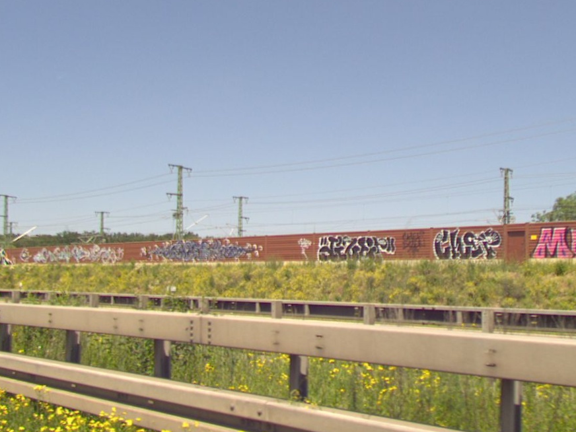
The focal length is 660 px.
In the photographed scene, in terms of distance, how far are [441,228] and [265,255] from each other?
15.8 metres

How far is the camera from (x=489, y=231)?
39.3 meters

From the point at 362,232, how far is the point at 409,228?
12.5 feet

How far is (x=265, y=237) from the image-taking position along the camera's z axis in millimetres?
52046

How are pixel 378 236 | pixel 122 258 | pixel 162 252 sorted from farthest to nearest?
1. pixel 122 258
2. pixel 162 252
3. pixel 378 236

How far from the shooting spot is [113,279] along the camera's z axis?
201ft

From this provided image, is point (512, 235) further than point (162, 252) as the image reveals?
No

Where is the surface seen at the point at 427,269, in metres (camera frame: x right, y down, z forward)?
(8.38, 3.15, 39.43)

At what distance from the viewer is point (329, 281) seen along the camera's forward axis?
43.0 meters

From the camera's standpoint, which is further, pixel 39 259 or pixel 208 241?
pixel 39 259

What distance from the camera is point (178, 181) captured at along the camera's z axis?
75335 millimetres

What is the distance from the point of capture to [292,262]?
164 ft

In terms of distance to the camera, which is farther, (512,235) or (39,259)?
(39,259)

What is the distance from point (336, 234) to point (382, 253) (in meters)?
4.34

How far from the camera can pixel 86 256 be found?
231ft

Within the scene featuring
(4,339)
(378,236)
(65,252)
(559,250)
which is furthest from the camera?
(65,252)

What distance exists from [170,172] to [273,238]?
26.7 meters

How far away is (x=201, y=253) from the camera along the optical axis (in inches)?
2262

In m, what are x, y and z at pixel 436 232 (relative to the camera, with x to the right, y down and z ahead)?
(9.50, 1.06, 41.75)

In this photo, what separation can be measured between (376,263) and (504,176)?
1468 inches

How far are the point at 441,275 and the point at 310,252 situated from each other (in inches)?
524

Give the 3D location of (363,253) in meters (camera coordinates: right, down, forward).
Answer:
(5.26, 2.59, 45.53)

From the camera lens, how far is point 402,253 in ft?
142
